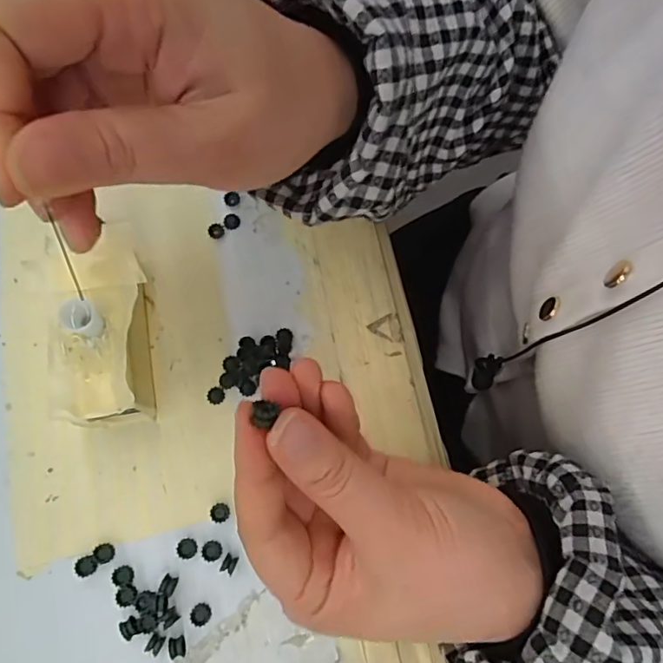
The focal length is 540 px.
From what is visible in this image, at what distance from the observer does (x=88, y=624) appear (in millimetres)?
226

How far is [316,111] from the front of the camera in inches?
7.01

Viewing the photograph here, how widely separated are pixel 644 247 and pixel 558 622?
13.0 centimetres

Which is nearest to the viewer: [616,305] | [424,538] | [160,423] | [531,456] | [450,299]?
[424,538]

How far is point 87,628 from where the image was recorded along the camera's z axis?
0.23 meters

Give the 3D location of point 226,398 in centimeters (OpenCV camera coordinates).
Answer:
(-5.1, 3.3, 25.4)

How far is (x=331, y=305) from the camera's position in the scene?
0.27 meters

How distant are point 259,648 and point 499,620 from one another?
0.11 meters

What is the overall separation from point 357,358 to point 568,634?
0.459 ft

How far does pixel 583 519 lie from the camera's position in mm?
185

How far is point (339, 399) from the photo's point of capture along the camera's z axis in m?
0.18

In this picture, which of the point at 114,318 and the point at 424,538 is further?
the point at 114,318

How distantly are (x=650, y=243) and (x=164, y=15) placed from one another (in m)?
0.17

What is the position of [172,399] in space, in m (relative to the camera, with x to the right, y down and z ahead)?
(-0.077, 0.033, 0.253)

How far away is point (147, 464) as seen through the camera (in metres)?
0.24

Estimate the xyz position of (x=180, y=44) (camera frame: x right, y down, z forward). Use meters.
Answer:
(-0.041, -0.076, 0.145)

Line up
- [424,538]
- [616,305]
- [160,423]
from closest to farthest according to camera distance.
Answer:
[424,538], [616,305], [160,423]

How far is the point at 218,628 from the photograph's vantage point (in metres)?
0.23

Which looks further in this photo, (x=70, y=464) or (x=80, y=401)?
(x=70, y=464)

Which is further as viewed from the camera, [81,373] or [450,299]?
[450,299]

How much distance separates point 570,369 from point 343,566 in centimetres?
12.7

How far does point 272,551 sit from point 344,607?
1.23 inches

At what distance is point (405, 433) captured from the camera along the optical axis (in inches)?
9.99
